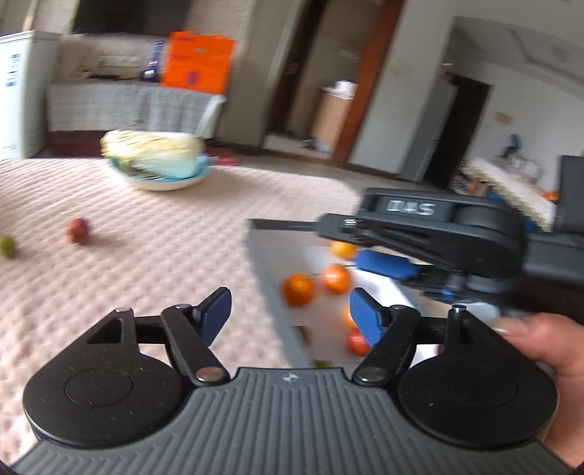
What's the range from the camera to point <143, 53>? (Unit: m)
That's 1.491 meters.
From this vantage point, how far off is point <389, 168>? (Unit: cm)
It's about 311.4 centimeters away.
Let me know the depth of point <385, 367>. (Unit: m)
That's 0.061 meters.
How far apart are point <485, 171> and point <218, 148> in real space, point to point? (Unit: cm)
They're about 236.8 centimeters apart.
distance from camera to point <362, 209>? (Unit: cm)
Around 14.3 centimeters.
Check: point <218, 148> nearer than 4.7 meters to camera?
Yes
